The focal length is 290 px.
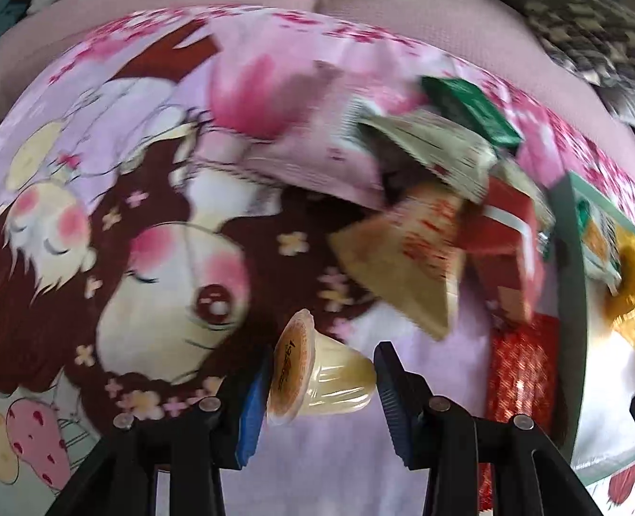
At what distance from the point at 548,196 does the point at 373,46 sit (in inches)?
7.72

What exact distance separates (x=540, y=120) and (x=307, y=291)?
0.30 meters

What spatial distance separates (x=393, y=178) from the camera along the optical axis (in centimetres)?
16.1

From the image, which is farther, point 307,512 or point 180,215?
point 180,215

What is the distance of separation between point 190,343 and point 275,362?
4.5cm

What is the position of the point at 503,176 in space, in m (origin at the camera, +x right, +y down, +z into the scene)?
(0.108, -0.050, 0.142)

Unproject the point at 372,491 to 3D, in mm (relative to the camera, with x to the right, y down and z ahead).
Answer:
(27, 113, 107)

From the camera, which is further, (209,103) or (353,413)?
(209,103)

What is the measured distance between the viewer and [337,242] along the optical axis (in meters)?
0.13

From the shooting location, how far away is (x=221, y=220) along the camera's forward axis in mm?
141

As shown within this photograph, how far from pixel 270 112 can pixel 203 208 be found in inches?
2.92

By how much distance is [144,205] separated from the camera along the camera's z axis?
0.14 metres

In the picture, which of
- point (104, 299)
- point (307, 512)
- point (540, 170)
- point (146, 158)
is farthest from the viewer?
point (540, 170)

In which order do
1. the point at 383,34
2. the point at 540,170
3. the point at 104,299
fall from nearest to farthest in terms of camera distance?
1. the point at 104,299
2. the point at 540,170
3. the point at 383,34

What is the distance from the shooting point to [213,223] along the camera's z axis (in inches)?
5.52

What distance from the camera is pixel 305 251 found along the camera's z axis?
14.1cm

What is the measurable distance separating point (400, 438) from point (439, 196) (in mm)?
96

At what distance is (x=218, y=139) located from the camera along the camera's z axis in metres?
0.15

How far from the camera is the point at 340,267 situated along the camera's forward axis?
5.54 inches

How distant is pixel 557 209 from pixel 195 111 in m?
0.27

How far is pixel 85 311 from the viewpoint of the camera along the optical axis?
11.7 centimetres

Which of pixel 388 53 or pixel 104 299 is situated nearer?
pixel 104 299

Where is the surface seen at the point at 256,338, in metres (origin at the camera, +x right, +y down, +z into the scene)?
(-0.028, 0.036, 0.127)
